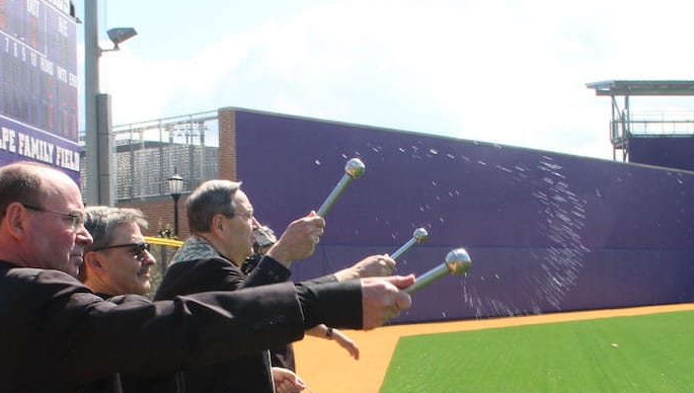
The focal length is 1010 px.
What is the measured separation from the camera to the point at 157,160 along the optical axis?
28.2 meters

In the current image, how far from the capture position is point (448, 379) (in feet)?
48.3

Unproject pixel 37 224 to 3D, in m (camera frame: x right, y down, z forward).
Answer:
(-0.72, 0.07, 2.32)

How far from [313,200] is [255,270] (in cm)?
2622

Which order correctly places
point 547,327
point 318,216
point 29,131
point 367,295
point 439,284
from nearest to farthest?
point 367,295
point 318,216
point 29,131
point 547,327
point 439,284

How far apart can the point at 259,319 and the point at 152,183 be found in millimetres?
26575

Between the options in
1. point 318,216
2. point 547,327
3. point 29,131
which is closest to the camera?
point 318,216

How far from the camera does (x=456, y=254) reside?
8.24ft

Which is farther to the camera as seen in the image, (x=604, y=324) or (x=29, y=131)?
(x=604, y=324)

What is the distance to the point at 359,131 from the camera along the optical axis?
102 feet

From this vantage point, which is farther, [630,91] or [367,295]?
[630,91]

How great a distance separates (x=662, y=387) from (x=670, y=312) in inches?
901

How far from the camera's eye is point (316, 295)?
218 cm

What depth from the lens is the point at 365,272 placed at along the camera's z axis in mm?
2896

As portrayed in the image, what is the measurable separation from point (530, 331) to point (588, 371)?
10082 millimetres

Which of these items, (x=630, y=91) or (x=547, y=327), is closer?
(x=547, y=327)

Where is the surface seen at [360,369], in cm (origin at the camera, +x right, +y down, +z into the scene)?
(21, 280, 1644)

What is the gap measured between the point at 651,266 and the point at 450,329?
1850 cm

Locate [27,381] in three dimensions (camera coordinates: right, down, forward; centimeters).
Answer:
(-67, 39, 207)

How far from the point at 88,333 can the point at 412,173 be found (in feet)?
101

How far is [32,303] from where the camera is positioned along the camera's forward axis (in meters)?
2.08

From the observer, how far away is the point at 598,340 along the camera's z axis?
2160 centimetres

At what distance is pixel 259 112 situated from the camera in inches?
1099
